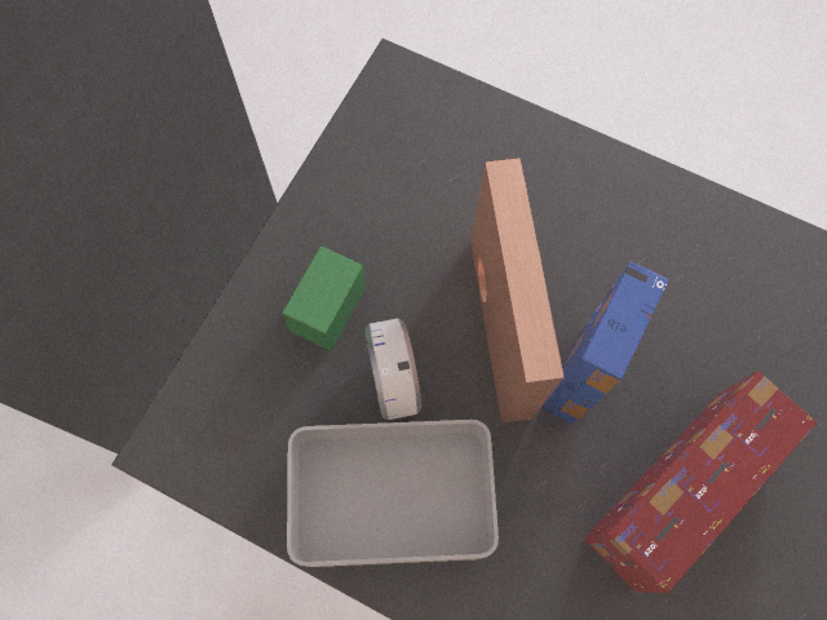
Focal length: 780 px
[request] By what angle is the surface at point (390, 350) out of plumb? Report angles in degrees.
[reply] 83 deg
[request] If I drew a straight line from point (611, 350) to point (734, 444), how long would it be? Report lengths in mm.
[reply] 151 millimeters
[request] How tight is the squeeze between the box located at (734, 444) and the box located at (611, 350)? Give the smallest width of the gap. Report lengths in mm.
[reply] 74 millimeters
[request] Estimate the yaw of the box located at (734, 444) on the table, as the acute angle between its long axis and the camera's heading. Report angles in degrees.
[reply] 45 deg
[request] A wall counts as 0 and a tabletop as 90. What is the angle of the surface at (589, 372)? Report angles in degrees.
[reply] 0 deg
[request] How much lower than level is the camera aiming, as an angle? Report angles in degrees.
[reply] 71 deg
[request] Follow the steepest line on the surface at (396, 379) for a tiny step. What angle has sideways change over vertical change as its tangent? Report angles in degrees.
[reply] 63 deg
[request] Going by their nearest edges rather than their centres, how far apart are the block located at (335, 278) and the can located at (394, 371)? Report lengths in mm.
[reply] 28 millimeters
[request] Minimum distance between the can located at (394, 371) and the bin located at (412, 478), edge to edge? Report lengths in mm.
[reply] 5 millimeters
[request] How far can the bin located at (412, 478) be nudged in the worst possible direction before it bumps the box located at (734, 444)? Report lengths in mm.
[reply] 79 millimeters
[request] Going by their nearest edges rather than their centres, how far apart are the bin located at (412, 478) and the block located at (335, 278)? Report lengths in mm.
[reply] 79 millimeters
